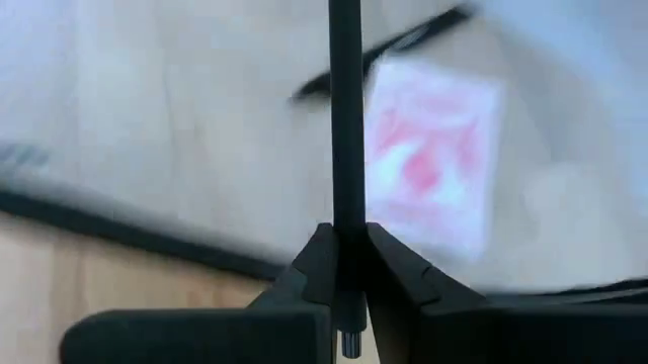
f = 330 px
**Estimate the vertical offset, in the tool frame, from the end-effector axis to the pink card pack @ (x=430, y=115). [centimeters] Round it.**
up 3

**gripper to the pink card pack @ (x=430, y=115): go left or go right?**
right

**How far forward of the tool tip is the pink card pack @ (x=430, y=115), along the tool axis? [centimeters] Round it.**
9

